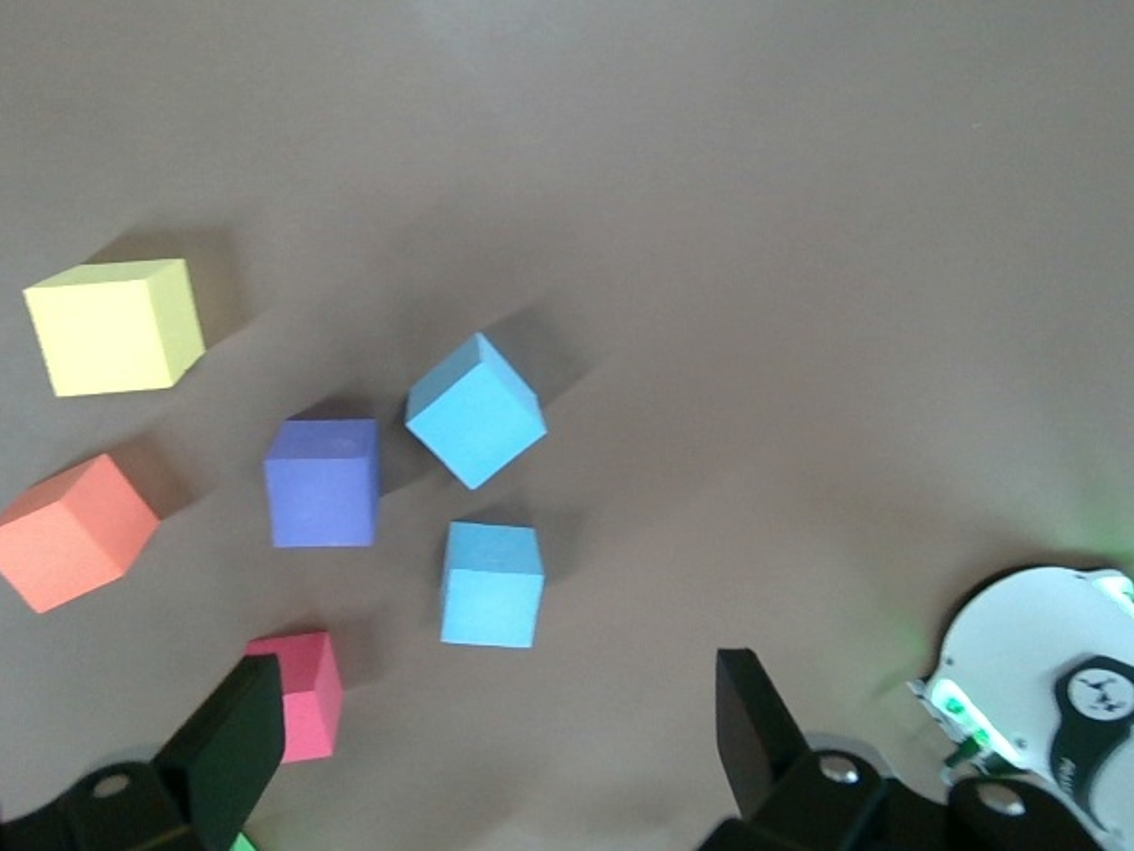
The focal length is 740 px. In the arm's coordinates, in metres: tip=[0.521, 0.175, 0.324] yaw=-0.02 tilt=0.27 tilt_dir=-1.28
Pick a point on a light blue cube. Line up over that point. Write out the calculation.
Light blue cube: at (495, 570)
Spot straight below the gripper: (482, 304)
Offset right in the picture ≈ 0.001 m
Offset up in the picture ≈ -0.163 m
Picture right, in the arm's axes = (cos(yaw), sin(yaw)) = (cos(-0.02), sin(-0.02)) = (1.000, -0.020)
Picture up, in the arm's axes = (-sin(yaw), cos(yaw)) = (0.020, 1.000)
Move = offset right * picture right + offset up * picture up = 0.001 * (1.000, -0.020) + (-0.163) * (0.020, 1.000) = (-0.002, -0.163) m
New position = tip + move = (0.521, 0.175) + (-0.002, -0.163) = (0.519, 0.012) m
Distance to move = sqrt((-0.002)^2 + (-0.163)^2) = 0.163 m
Lined up before moving (within 0.02 m)? 0.163 >= 0.02, so no
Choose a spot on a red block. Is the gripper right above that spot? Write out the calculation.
Red block: at (312, 690)
Spot straight below the gripper: (482, 304)
Offset right in the picture ≈ -0.125 m
Offset up in the picture ≈ -0.245 m
Picture right, in the arm's axes = (cos(yaw), sin(yaw)) = (cos(-0.02), sin(-0.02)) = (1.000, -0.020)
Picture up, in the arm's axes = (-sin(yaw), cos(yaw)) = (0.020, 1.000)
Move = offset right * picture right + offset up * picture up = -0.125 * (1.000, -0.020) + (-0.245) * (0.020, 1.000) = (-0.130, -0.242) m
New position = tip + move = (0.521, 0.175) + (-0.130, -0.242) = (0.391, -0.067) m
Distance to move = sqrt((-0.130)^2 + (-0.242)^2) = 0.275 m
Lined up (within 0.02 m)? 0.275 >= 0.02, so no
